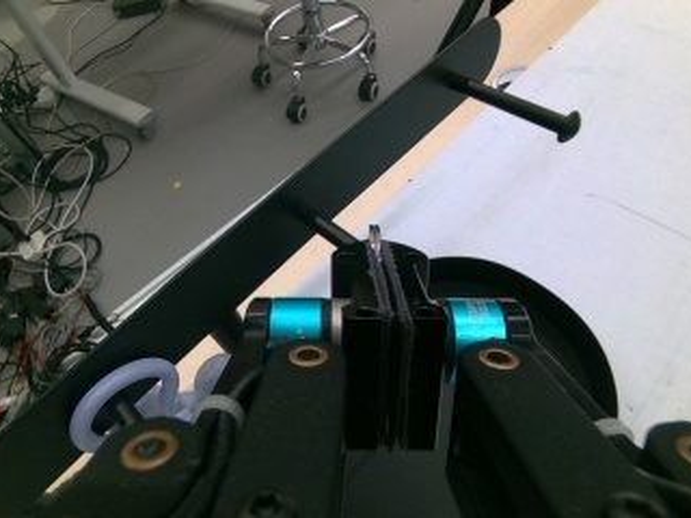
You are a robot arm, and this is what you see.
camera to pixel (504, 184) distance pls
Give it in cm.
35.7
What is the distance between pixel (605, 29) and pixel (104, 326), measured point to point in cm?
110.6
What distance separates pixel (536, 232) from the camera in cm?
33.2
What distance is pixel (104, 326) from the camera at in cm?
108.9
